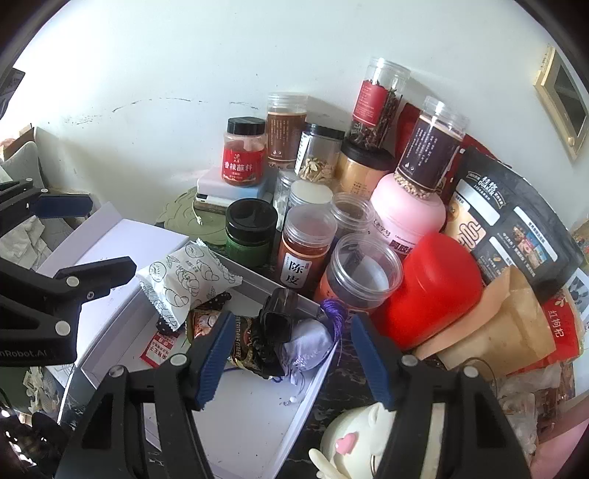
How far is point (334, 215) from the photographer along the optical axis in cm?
27.0

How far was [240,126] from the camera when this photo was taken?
0.294 metres

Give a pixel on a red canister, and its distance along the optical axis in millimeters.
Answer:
(434, 291), 198 millimeters

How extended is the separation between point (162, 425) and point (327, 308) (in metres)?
0.214

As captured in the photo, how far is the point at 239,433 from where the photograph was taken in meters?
0.187

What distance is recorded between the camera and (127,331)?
0.209 meters

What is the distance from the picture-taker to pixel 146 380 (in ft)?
0.204

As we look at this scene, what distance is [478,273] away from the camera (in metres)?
0.201

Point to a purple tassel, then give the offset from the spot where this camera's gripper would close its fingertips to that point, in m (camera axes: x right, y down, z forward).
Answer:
(331, 313), offset (0.041, 0.027, 0.108)

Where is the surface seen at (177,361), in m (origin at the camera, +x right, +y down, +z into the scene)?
(-0.044, 0.041, 0.072)

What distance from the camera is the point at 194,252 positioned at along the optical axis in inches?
9.40

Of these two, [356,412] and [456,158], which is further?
[456,158]

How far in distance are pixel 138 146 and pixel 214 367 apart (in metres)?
0.532

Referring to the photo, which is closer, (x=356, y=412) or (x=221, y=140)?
(x=356, y=412)

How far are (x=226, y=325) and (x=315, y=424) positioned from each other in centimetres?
20.5

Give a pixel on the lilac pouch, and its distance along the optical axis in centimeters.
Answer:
[307,348], 22.7 centimeters

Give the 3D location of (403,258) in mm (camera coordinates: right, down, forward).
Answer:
(148, 5, 279)

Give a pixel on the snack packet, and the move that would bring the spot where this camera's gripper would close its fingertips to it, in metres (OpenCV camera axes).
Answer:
(186, 280), offset (-0.109, -0.010, 0.082)

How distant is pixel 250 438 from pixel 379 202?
1.069 ft

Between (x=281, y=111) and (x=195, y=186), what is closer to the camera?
(x=281, y=111)

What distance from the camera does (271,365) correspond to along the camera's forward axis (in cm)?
22.1
